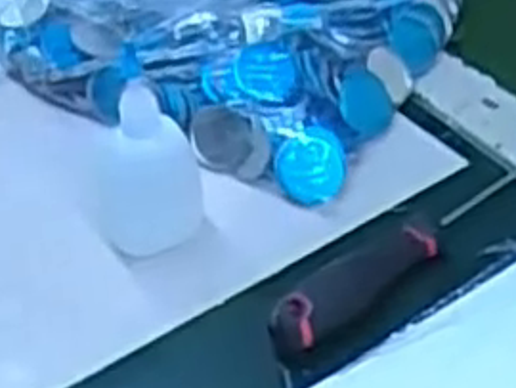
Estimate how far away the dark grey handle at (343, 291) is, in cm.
50.6
